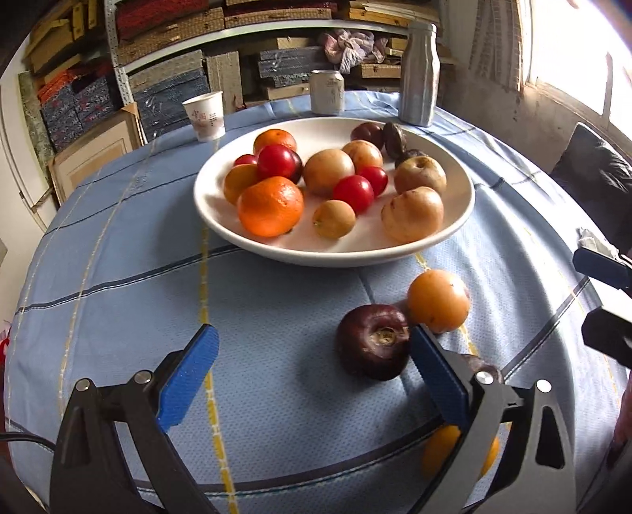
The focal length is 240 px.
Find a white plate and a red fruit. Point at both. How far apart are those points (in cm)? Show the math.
White plate: pixel (213, 204), depth ≈ 18.3 cm
Red fruit: pixel (354, 189), depth ≈ 17.0 cm
Difference in the image plane ≈ 11.1 cm
Depth difference = 18.3 − 17.0 = 1.3 cm
Distance = √(difference in the image plane² + depth difference²) = √(11.1² + 1.3²) = 11.2 cm
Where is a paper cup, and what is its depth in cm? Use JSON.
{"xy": [205, 109], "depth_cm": 31.6}
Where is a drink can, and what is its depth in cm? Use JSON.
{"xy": [326, 82], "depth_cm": 34.5}
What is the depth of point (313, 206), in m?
0.194
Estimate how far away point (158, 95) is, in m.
0.804
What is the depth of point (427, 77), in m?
0.294
